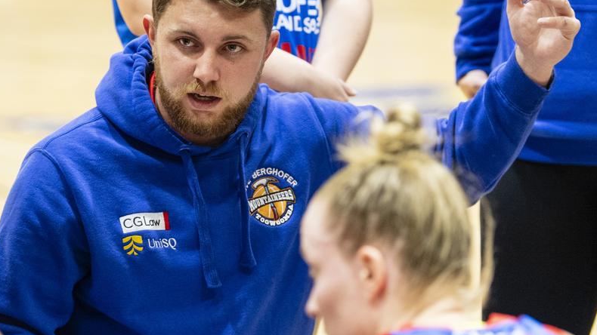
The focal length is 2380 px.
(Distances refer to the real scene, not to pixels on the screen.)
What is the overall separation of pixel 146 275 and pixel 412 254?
59.8 inches

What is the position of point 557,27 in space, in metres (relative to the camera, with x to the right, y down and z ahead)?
(0.47, -0.26, 4.37)

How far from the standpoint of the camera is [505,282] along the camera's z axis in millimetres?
5216

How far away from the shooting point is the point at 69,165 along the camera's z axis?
442cm

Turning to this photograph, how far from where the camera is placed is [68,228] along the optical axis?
14.3 ft

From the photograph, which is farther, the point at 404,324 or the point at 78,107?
the point at 78,107

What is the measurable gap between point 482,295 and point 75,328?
1438mm

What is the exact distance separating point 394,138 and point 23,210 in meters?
1.33

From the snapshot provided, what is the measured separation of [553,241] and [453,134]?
1.49 ft

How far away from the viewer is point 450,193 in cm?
305

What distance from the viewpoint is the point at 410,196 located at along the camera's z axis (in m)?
2.98

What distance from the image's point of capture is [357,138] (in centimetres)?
456

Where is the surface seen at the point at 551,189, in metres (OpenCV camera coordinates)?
(0.54, 0.05, 5.11)

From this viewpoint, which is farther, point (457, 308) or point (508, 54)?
point (508, 54)

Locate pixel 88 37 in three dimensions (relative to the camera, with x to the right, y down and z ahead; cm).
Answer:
(-198, -123, 2247)

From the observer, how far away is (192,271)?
4478 mm

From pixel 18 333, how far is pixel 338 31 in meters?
1.37

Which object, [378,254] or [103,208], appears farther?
[103,208]

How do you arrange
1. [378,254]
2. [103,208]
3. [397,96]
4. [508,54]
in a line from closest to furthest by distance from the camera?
[378,254]
[103,208]
[508,54]
[397,96]

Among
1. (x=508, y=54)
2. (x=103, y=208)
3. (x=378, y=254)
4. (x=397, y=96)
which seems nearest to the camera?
(x=378, y=254)

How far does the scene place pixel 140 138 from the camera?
14.8 feet

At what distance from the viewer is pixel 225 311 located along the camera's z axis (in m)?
4.53

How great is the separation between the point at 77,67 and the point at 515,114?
14.8 metres
